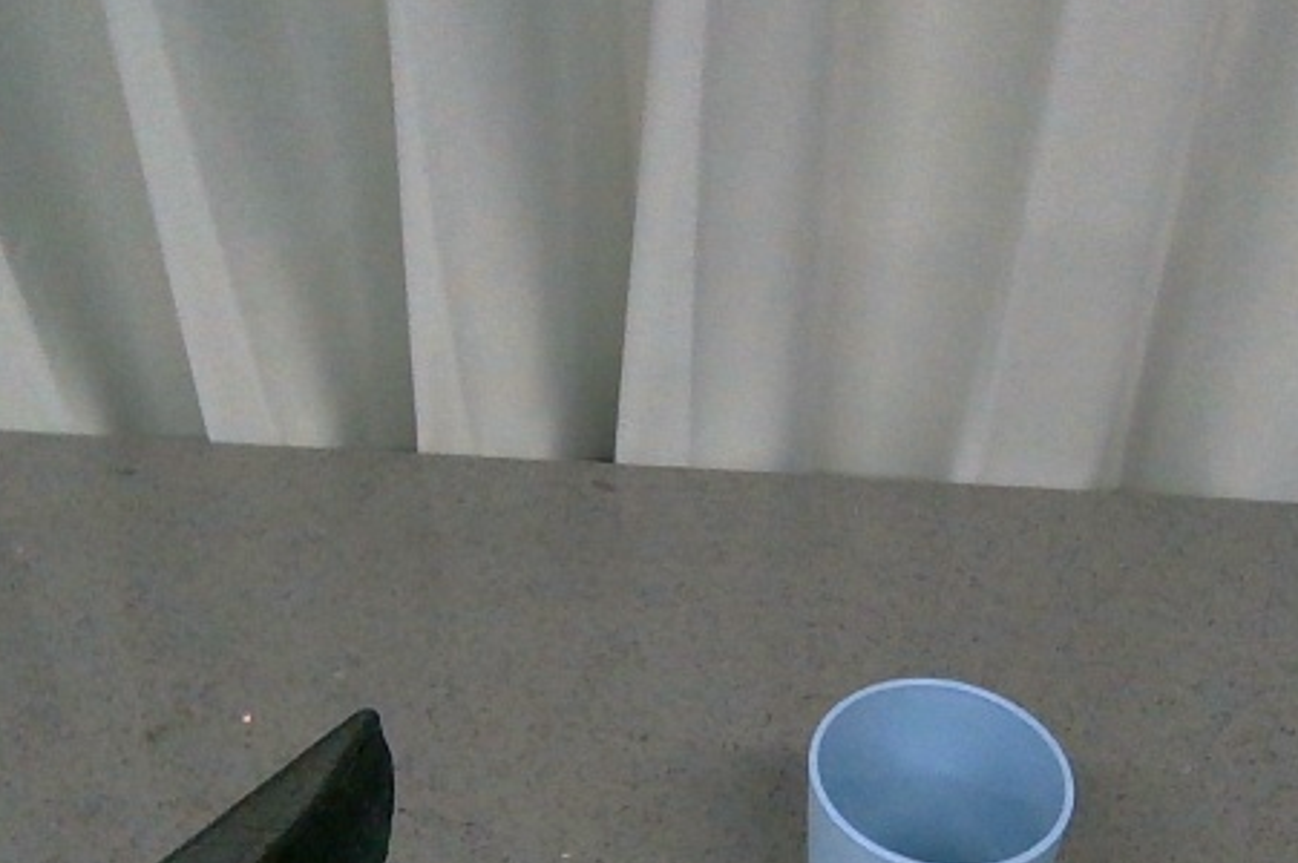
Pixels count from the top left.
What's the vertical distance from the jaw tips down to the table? about 27.5 cm
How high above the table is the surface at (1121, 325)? about 10.9 cm
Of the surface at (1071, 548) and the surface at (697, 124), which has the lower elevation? the surface at (1071, 548)
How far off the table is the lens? about 34.5 cm
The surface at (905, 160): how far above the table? about 19.2 cm
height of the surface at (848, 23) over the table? about 26.0 cm
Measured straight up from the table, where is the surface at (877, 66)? about 24.0 cm
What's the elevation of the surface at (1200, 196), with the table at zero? about 17.8 cm
